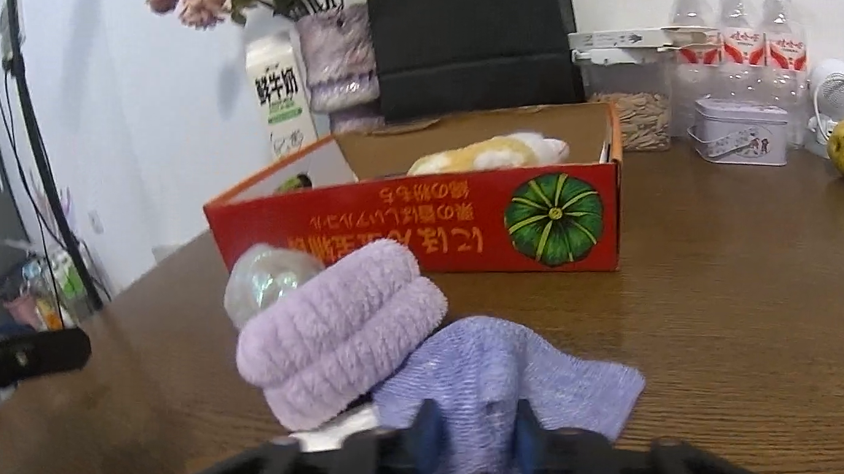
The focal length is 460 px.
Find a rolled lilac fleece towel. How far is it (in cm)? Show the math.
Position in the image: (340, 333)
Edge pixels: (304, 284), (379, 383)
Apparent size = √((379 − 304)² + (383 − 284)²) = 124 px
True size ≈ 5.5 cm
Distance from the camera = focal length × true size ÷ apparent size = 460 × 5.5 ÷ 124 = 20.4 cm
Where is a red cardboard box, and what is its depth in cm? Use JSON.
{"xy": [475, 222], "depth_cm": 27.6}
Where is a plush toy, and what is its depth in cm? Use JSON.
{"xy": [487, 152], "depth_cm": 29.1}
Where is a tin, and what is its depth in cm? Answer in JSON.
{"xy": [742, 140], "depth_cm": 40.8}
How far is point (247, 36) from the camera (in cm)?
66.9
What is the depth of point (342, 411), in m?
0.194
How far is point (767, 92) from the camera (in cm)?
43.6
